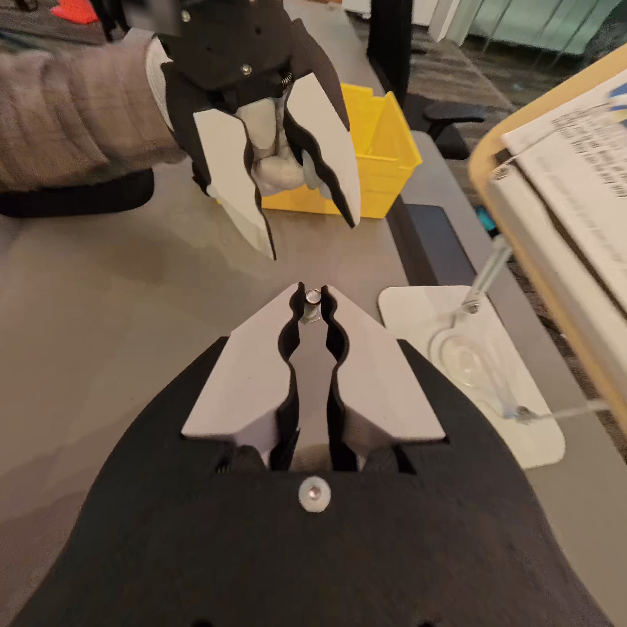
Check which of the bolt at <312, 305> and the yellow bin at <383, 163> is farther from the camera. yellow bin
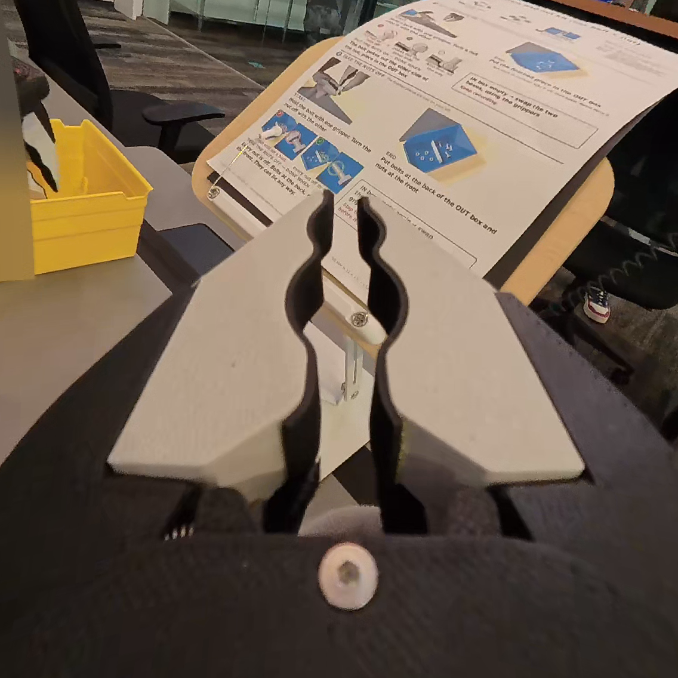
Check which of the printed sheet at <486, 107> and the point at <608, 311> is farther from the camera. point at <608, 311>
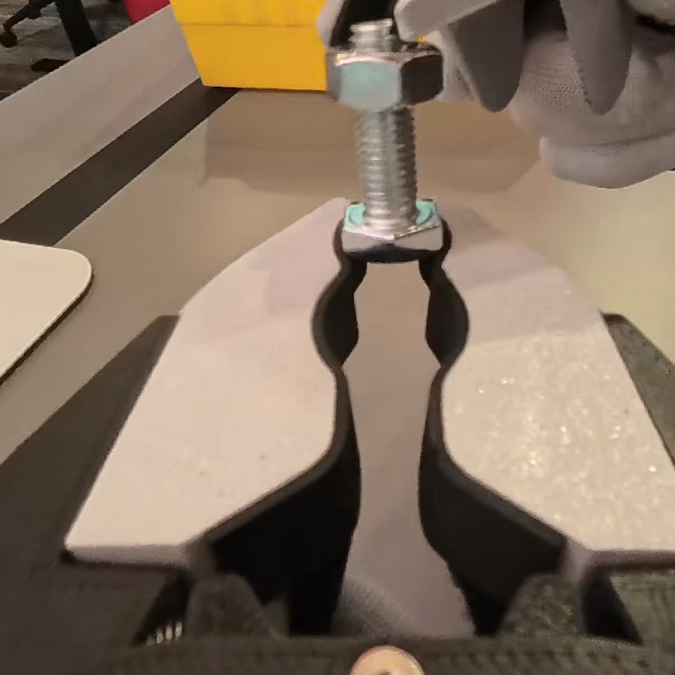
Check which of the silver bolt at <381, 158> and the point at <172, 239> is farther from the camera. point at <172, 239>
